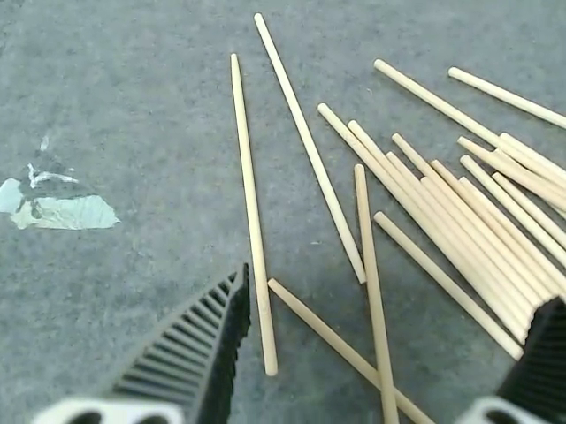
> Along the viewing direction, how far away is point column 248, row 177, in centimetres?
approximately 18.0 cm
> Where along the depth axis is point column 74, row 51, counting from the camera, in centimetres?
approximately 20.0 cm
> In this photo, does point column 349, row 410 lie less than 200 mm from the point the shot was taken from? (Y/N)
Y
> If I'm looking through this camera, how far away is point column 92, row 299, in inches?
approximately 6.3 in
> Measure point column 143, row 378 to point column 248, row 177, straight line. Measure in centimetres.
approximately 11.0 cm
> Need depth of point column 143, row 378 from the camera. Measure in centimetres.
approximately 8.2 cm
